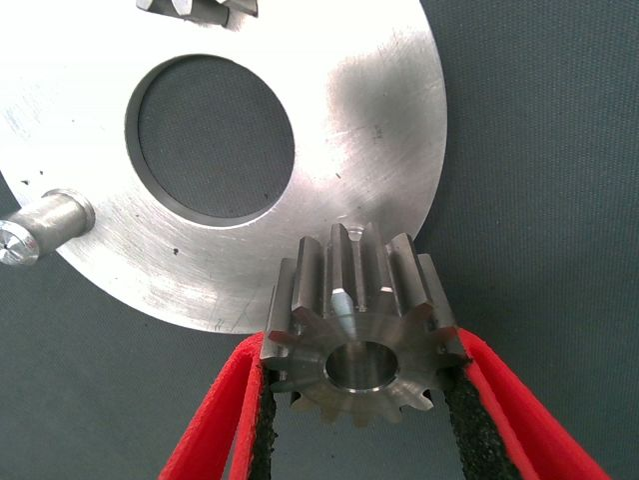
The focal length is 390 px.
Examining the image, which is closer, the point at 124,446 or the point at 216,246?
the point at 216,246

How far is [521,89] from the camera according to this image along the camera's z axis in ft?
0.351

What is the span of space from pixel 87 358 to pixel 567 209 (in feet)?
0.622

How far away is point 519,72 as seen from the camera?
10.5 cm

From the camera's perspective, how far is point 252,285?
0.430 ft

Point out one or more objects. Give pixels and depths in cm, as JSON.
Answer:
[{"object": "disc", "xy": [369, 119], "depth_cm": 10.5}]

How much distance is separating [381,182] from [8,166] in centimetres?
11.2

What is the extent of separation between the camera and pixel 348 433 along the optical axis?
0.171 m

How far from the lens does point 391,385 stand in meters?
0.082

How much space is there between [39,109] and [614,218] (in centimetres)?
17.7

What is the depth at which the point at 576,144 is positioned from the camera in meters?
0.113

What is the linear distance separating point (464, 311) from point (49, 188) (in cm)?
14.4

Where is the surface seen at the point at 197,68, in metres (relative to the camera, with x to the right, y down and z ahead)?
(-0.035, -0.050, 0.106)

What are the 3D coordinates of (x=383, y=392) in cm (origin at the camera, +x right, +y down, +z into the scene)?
(1.3, 3.2, 8.4)

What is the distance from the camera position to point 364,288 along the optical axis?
0.076m

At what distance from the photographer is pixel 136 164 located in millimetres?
116

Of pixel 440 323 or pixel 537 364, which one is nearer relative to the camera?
pixel 440 323
